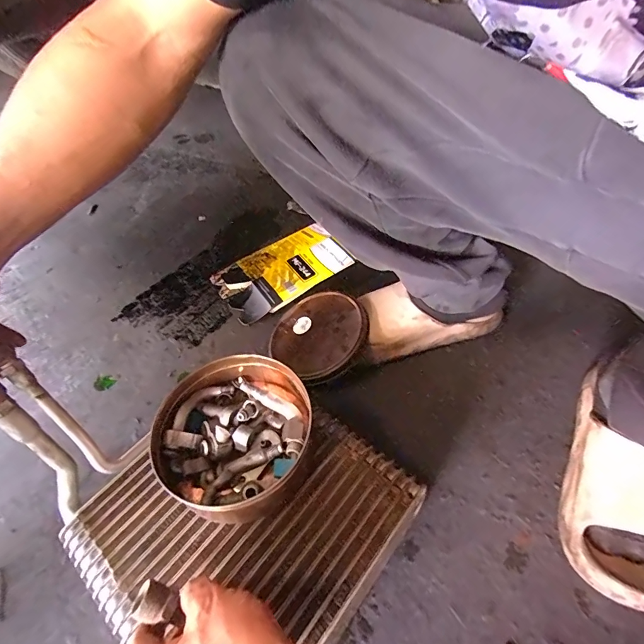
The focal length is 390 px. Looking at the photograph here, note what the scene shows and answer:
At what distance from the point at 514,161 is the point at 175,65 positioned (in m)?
0.25

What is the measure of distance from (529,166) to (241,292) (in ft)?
1.64

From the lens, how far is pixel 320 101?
10.80 inches

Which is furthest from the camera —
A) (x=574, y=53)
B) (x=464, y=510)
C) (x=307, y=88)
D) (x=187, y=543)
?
(x=464, y=510)

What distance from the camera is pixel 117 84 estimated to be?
259 mm

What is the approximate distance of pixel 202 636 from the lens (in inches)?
8.68

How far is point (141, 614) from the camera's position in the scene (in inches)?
10.29

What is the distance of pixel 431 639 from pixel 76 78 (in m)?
0.53

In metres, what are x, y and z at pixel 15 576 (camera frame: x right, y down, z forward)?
(-0.329, 0.272, 0.409)

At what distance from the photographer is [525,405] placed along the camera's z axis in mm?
502

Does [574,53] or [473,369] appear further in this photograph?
[473,369]

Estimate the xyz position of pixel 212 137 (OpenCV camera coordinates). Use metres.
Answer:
(-0.265, -0.446, 0.910)

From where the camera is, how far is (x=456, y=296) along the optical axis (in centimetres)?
49.4

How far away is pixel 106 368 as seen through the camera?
580 mm

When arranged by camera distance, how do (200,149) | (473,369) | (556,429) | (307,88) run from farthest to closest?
(200,149) > (473,369) > (556,429) > (307,88)

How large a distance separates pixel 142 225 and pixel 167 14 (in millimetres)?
684

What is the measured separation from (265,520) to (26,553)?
0.29 m

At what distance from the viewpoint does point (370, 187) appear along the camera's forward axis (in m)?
0.31

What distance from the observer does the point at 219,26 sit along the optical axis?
257 millimetres

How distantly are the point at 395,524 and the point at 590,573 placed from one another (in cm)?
18.1

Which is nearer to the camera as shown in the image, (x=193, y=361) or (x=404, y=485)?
(x=404, y=485)

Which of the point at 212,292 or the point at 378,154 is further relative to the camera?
the point at 212,292

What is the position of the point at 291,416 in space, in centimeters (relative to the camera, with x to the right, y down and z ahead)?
(-3.1, 9.4, 38.8)
